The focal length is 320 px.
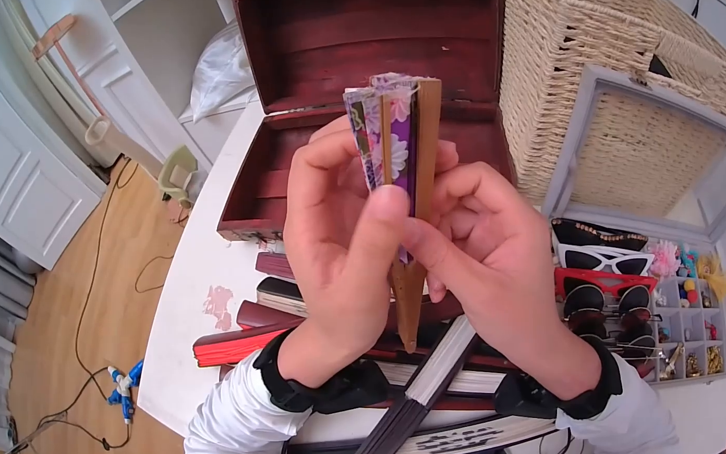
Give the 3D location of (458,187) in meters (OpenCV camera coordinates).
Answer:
(0.049, -0.021, 0.160)

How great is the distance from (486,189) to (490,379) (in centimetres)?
21.4

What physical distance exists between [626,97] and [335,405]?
1.284ft

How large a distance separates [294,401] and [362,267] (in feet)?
0.437

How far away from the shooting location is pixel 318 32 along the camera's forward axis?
17.92 inches

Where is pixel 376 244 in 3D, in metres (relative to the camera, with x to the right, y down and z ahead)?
(0.005, 0.007, 0.128)

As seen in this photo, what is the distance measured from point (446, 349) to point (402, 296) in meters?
0.109

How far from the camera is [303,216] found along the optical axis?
5.66 inches

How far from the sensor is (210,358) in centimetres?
33.3

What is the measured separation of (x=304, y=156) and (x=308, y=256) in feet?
0.149

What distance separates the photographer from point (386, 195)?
4.83 inches

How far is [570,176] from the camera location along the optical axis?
288 mm

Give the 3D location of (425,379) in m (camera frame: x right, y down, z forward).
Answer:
(0.056, 0.139, 0.266)

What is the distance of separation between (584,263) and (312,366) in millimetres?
328

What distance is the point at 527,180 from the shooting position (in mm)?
355

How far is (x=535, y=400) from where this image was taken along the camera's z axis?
0.195m

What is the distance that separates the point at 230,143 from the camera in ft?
1.911

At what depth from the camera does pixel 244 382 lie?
0.212 meters
